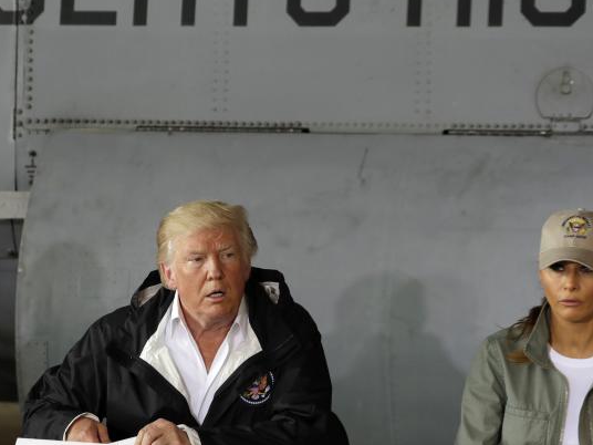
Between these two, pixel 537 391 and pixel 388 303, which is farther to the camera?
pixel 388 303

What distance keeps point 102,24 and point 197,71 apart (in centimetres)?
48

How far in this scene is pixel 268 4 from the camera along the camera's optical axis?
11029 millimetres

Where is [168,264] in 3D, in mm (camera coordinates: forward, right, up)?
(7877, -381, -124)

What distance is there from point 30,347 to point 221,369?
2.88 meters

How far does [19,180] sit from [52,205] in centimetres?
87

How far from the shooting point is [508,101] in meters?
10.7

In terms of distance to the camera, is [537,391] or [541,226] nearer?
[537,391]

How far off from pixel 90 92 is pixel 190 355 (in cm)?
369

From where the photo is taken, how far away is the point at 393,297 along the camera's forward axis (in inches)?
395

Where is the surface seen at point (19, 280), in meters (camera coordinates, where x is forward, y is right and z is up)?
(10.45, -1.10, -0.23)

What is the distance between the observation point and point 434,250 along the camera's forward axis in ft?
33.0

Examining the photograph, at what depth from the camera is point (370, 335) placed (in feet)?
32.9

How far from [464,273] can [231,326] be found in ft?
7.72

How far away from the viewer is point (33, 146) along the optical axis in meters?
11.4

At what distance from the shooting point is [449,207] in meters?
10.1

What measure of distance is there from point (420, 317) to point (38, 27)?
94.8 inches

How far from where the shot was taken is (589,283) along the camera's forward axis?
774 cm

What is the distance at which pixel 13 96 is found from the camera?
449 inches

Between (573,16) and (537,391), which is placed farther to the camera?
(573,16)

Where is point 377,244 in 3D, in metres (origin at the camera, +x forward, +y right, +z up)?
(10.13, 0.31, -0.08)
